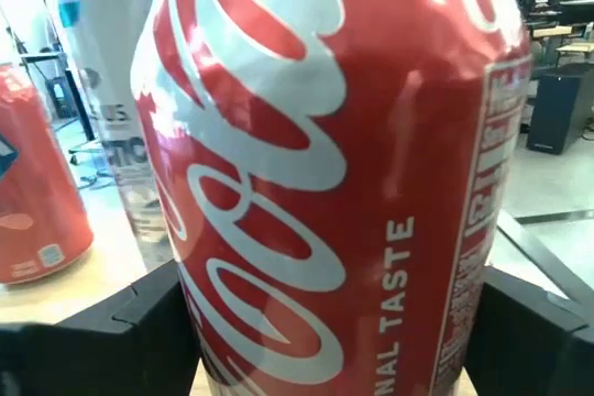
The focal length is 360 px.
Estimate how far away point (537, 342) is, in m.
0.07
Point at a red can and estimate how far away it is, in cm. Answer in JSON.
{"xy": [329, 106], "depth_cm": 3.8}
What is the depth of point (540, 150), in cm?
275.8
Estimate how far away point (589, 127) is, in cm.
304.2
